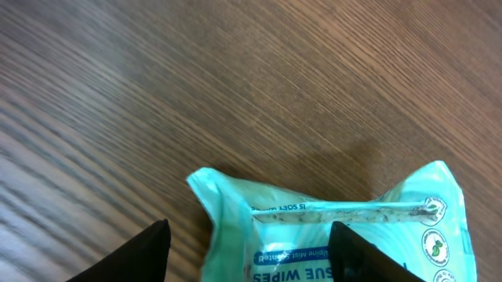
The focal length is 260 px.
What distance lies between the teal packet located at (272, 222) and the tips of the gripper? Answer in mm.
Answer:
12 millimetres
